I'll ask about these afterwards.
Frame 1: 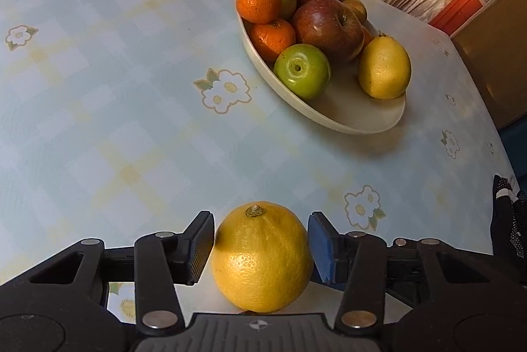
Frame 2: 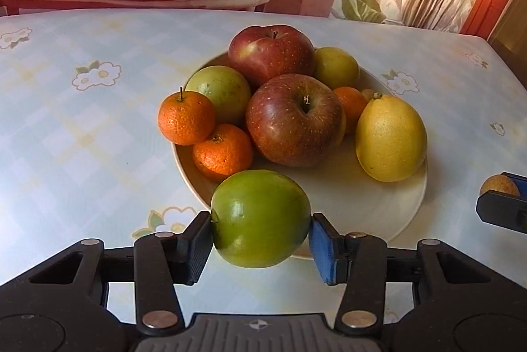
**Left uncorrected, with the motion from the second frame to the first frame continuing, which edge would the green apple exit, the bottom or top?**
Top.

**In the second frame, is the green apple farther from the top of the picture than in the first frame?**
Yes.

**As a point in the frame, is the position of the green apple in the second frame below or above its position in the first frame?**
Below.

